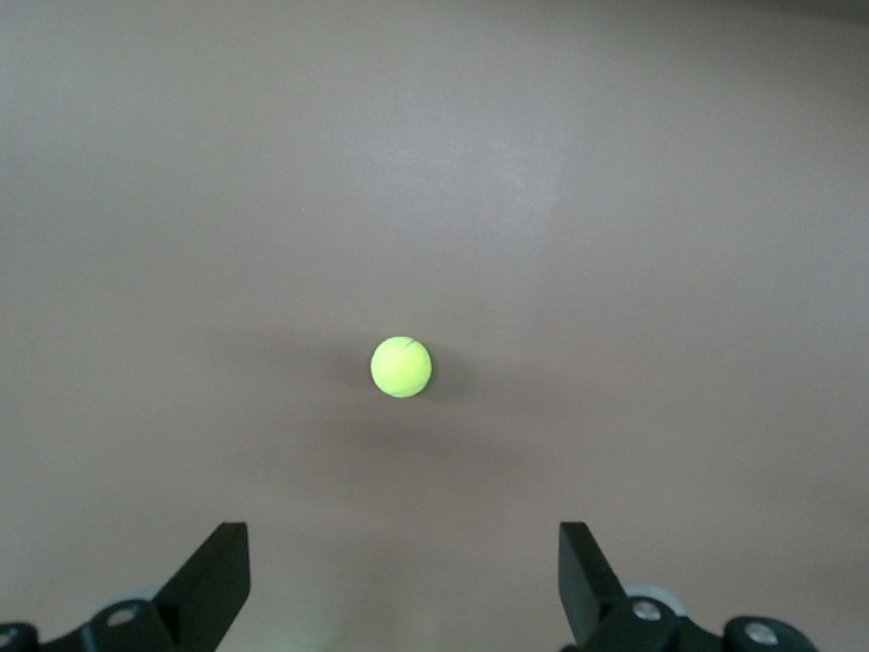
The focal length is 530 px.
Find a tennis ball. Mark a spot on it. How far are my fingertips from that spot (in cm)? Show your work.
Where the fingertips would meet: at (405, 530), depth ~ 16.4 cm
Tennis ball: at (399, 360), depth ~ 55.4 cm
Forward = object depth - fingertip depth = 55.4 - 16.4 = 39.0 cm
Right of the fingertips ~ -3.0 cm
Down from the fingertips ~ -3.2 cm
Straight-line distance = sqrt(forward**2 + right**2 + down**2) = sqrt(39.0**2 + (-3.0)**2 + (-3.2)**2) = 39.2 cm
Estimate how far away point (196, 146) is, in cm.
57.0
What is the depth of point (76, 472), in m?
0.635
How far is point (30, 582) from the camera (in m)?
0.661
